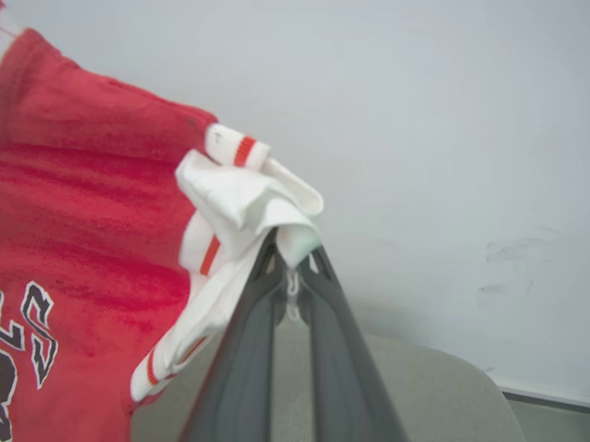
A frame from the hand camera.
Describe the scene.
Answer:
A dark gripper is pinching the white, striped part of a red garment. Below is a grey surface with a rounded edge, and behind it is a plain pale wall with a few faint scuffs.
Could you figure out which of the surface at <492, 202> and the white skirting strip seen at <560, 396> is farther away? Answer in JSON.
Answer:
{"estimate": "white skirting strip seen at <560, 396>"}
Are the camera and the surface at <561, 389> more than 500 millimeters apart? Answer in JSON.
Answer:
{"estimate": true}
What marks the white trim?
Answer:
Red-orange stripes
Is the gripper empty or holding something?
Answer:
Holding something
The surface at <546, 81> is how far from the camera? Report lengths in millimetres. No need to be exact. Answer in JSON.
Answer:
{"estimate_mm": 337}
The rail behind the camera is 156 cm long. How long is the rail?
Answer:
The rail is 156 cm long.
The surface at <561, 389> to the surface at <574, 377>, how far? Report lengths in millimetres. No need to be exact. Answer in JSON.
Answer:
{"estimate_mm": 42}
